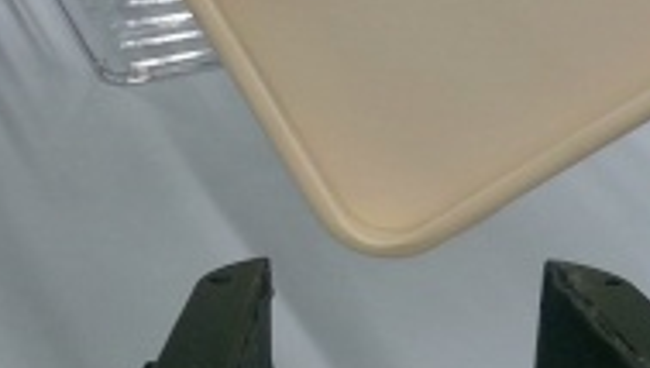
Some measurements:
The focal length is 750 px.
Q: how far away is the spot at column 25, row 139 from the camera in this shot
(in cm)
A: The camera is 23.3 centimetres from the spot at column 25, row 139.
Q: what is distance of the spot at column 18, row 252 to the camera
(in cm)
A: The spot at column 18, row 252 sits about 20.6 centimetres away.
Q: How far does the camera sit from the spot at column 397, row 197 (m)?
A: Around 0.130 metres.
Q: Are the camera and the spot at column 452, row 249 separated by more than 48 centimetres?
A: no
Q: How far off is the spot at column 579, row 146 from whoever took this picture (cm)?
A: It's roughly 12.4 centimetres from the lens.
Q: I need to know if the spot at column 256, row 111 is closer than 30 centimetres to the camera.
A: yes
